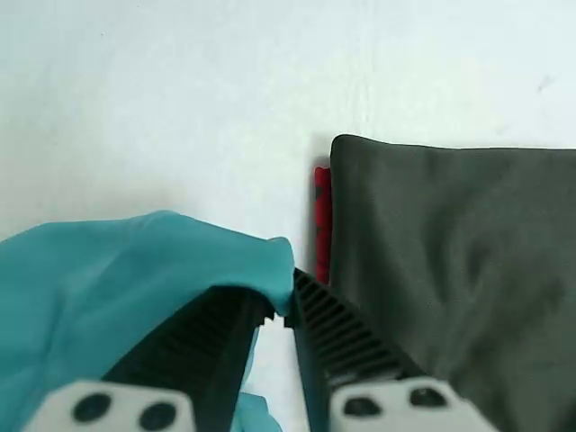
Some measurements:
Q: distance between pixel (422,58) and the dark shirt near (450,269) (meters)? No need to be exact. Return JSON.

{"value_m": 0.15}

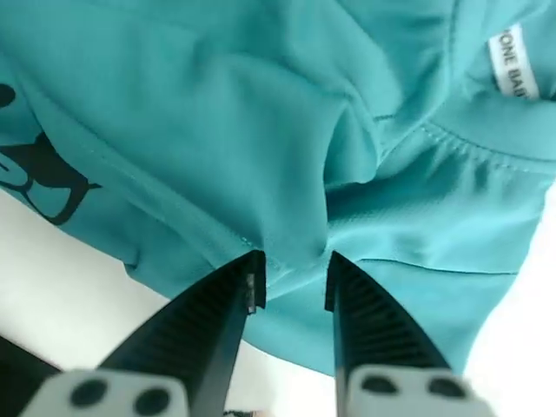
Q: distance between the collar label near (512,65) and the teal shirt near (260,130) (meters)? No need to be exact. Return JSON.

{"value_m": 0.08}

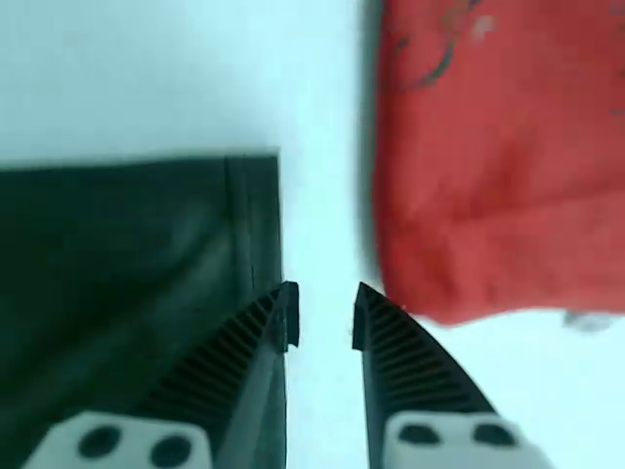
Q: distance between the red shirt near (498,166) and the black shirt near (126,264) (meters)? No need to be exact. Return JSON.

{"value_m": 0.14}

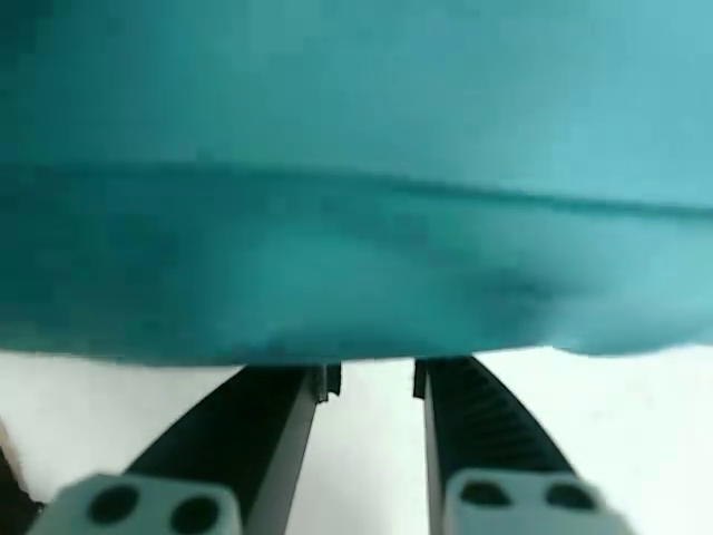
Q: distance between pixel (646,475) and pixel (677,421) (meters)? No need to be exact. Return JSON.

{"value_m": 0.03}

